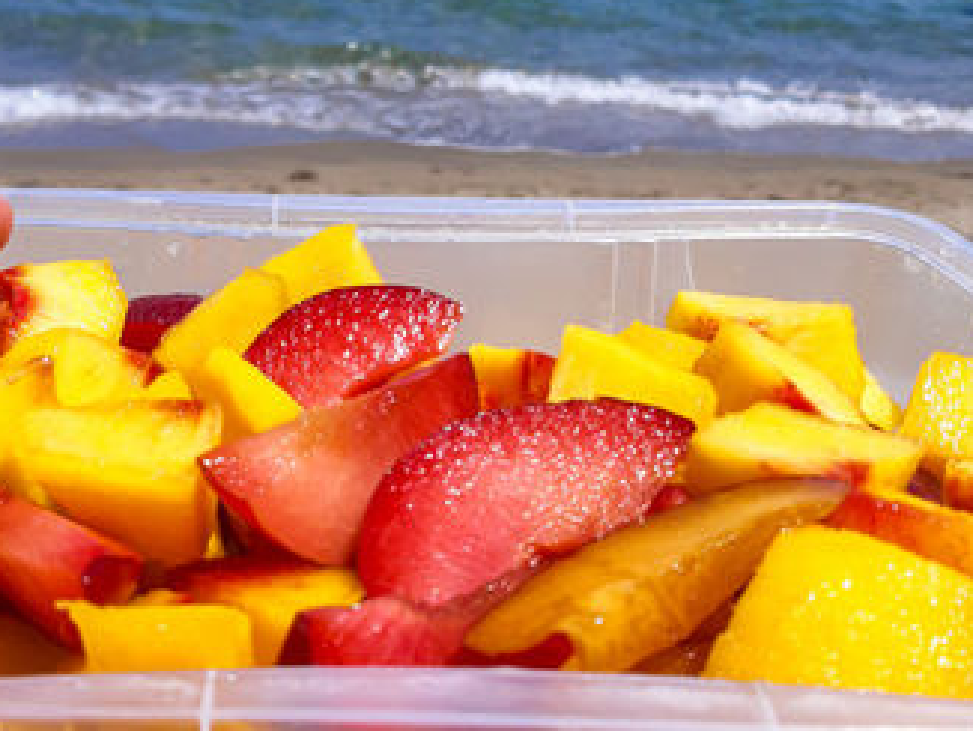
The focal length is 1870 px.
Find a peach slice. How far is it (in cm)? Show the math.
Location: (652, 577)
Endpoints: (470, 648), (843, 484)
Size in pixels = sqrt((843 - 470)^2 + (648 - 484)^2) = 407 px
Real size: about 4.9 cm
Distance from the camera = focal length * real size / size in pixels = 1870 * 4.9 / 407 = 22.5 cm
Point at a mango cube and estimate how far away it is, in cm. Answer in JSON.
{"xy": [867, 622], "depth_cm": 21.9}
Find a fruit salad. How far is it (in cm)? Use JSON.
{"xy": [419, 502], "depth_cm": 24.1}
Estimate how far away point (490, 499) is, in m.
0.242
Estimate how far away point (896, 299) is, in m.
0.351
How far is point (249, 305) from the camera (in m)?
0.296
